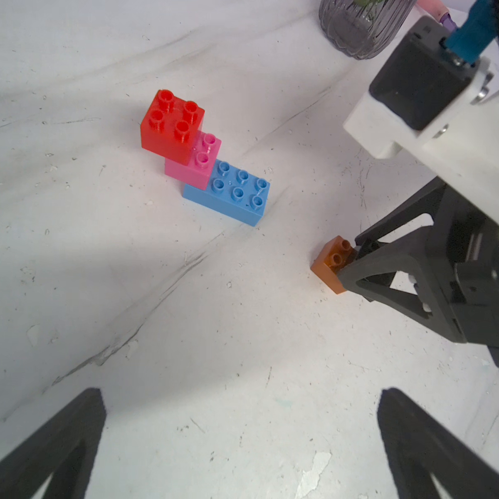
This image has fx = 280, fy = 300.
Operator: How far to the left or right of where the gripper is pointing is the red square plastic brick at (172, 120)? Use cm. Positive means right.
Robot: -4.5
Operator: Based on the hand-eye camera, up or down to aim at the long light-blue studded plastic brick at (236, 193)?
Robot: up
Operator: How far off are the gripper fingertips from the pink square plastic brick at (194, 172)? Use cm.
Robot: 14.2
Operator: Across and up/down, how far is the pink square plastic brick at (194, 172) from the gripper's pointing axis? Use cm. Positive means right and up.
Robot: (-3.4, 4.4)
